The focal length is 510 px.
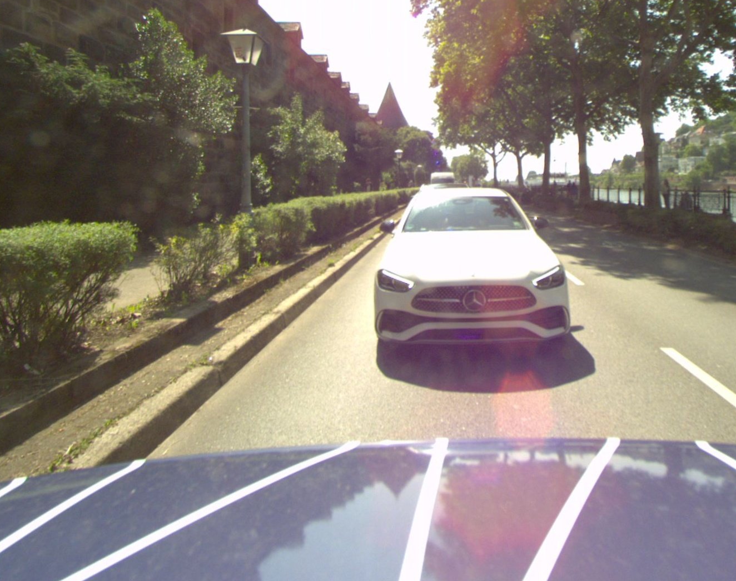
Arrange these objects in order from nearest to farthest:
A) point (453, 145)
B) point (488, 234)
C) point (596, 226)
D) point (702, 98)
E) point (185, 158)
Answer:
point (488, 234) < point (185, 158) < point (596, 226) < point (702, 98) < point (453, 145)

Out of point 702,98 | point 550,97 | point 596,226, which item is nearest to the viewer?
point 596,226

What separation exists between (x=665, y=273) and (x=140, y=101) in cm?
1015

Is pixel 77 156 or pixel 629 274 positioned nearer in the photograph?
pixel 629 274

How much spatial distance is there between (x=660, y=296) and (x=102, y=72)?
1256 centimetres

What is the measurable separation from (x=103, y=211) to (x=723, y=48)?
25.7 m

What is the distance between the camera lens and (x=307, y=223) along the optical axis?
8.95m

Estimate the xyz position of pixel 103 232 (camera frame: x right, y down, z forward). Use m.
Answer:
(-4.96, -1.21, 10.56)

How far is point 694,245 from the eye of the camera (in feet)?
36.8

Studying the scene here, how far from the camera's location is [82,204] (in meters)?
9.36

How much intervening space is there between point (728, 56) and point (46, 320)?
27.2 metres

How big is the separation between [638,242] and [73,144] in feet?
44.1

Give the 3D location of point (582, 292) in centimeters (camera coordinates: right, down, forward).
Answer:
(317, 5, 718)

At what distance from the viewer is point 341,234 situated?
40.7 ft

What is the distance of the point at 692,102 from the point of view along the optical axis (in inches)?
1057

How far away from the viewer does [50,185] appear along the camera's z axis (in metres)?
8.97

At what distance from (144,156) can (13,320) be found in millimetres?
8491

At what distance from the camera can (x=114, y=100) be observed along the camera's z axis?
9.07 metres

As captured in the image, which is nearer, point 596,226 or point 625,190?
point 596,226

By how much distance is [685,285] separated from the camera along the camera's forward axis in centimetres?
772

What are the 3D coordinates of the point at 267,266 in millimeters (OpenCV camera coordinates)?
(-1432, -406, 7937)

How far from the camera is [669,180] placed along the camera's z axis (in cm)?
2568

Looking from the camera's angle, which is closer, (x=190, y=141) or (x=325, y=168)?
(x=190, y=141)
